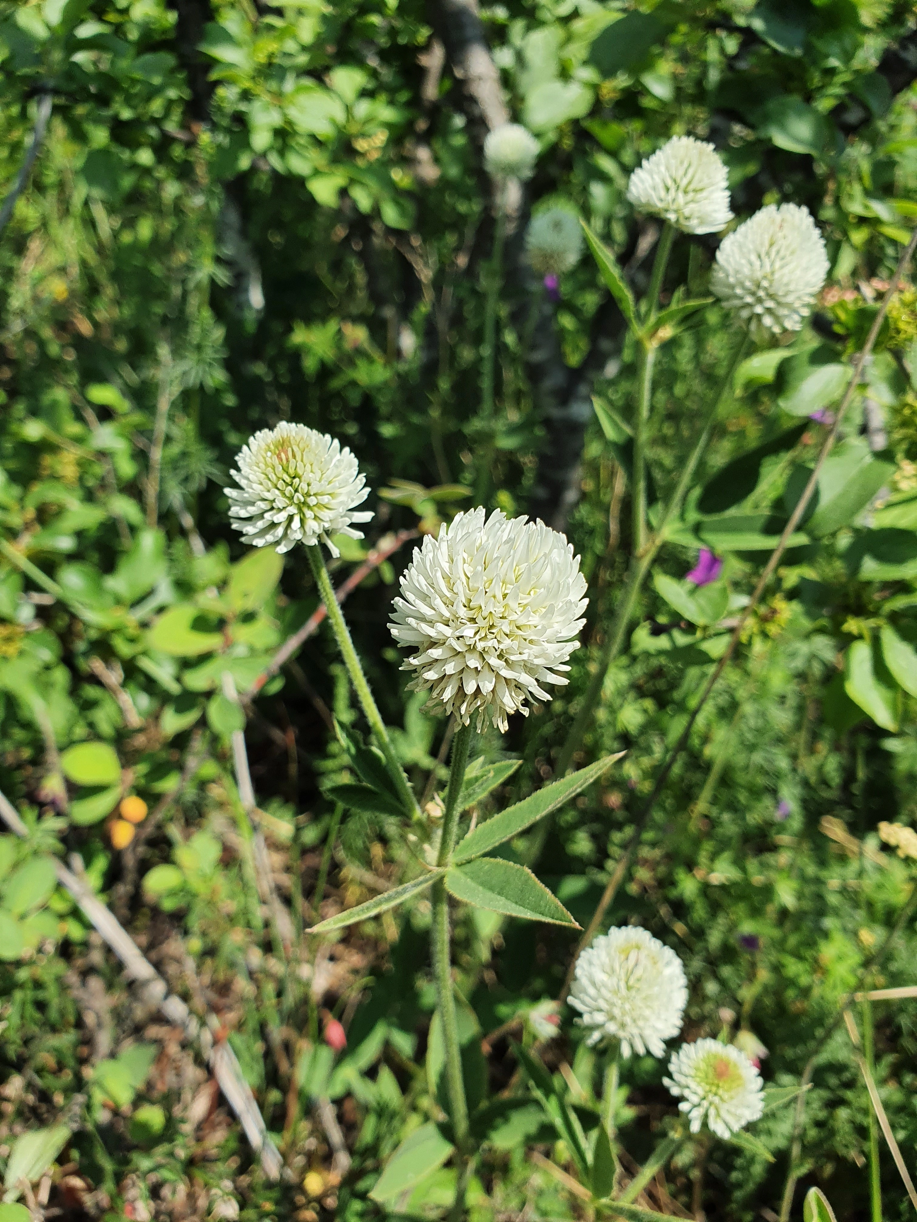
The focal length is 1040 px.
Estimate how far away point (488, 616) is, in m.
0.140
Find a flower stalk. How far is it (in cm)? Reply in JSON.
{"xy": [642, 571], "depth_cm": 22.2}
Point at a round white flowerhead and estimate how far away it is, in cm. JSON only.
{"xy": [489, 614], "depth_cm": 14.0}
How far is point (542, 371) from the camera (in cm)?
31.3
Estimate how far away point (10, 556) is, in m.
0.272
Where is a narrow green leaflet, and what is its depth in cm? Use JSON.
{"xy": [528, 812], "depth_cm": 15.8}
